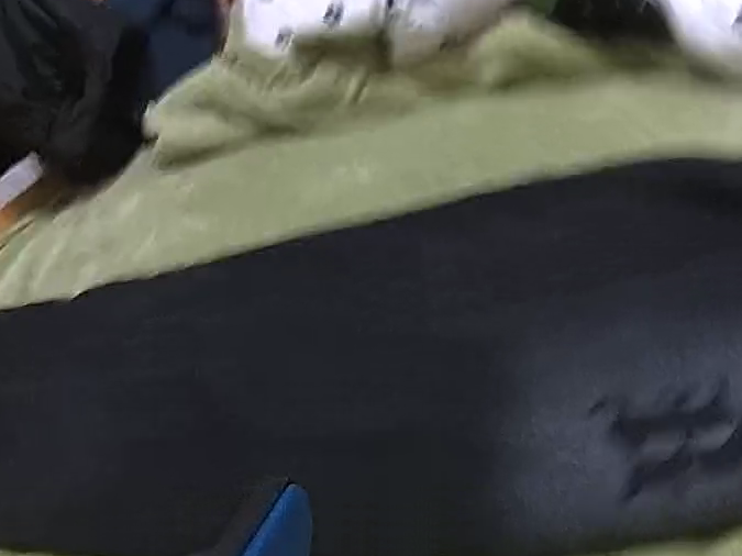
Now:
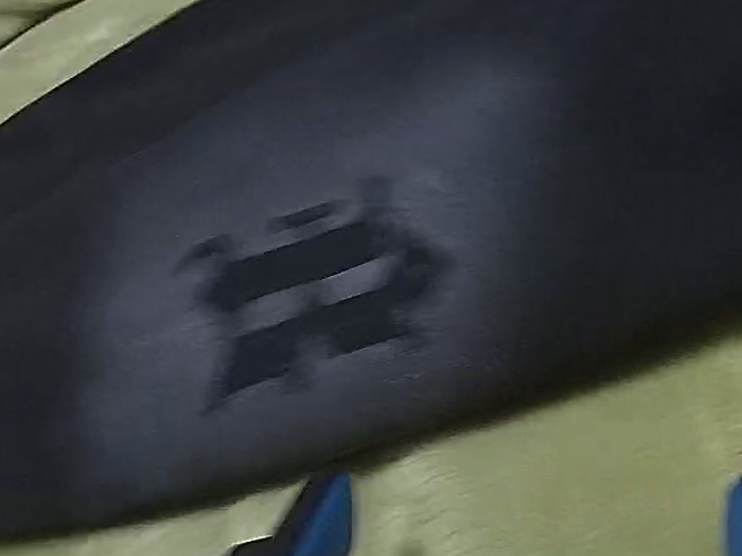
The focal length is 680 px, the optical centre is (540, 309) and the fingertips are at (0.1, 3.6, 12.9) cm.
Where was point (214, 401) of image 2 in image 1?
[622, 499]
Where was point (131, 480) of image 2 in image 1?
[557, 535]
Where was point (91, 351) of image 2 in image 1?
[522, 450]
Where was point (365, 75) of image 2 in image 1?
[700, 304]
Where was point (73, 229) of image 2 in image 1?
[474, 362]
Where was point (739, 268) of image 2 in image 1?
out of view
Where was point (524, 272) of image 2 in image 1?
out of view
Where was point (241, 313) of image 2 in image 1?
[638, 449]
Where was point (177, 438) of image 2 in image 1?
[594, 516]
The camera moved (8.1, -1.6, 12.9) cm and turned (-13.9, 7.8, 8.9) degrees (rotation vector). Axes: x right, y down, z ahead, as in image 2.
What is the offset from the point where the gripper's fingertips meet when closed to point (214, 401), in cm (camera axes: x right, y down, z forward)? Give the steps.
Match in image 1: (622, 499)
Lens distortion: too large to triangulate
Estimated depth ≈ 14.9 cm
Right of the camera ≈ -7.8 cm
Down from the camera ≈ 2.2 cm
From the fingertips = (right, down, depth) − fingertips = (-7.8, 2.2, 14.9) − (0.1, 3.6, 12.9) = (-7.9, -1.4, 2.0) cm
If I closed now, would that point be between the fingertips? no
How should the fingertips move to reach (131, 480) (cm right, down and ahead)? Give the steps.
Match in image 1: (557, 535)
Lens distortion: too large to triangulate
Estimated depth ≈ 14.7 cm
Right of the camera ≈ -10.5 cm
Down from the camera ≈ 4.4 cm
From the fingertips = (right, down, depth) − fingertips = (-10.5, 4.4, 14.7) − (0.1, 3.6, 12.9) = (-10.6, 0.8, 1.8) cm
If I closed now, would that point be between the fingertips? no
